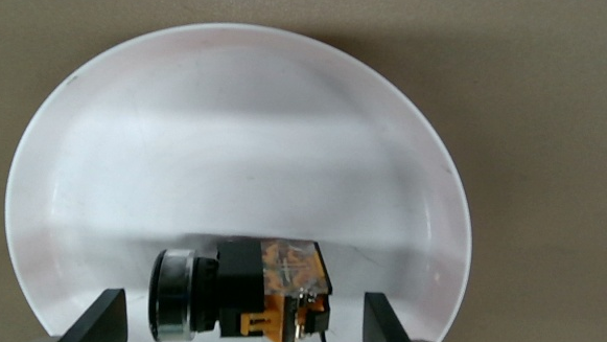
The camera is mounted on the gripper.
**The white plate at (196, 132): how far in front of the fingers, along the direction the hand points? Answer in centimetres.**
0.9 centimetres

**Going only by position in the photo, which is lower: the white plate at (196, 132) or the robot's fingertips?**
the robot's fingertips

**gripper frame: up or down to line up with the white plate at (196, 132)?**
up

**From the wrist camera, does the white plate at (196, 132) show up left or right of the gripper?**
left

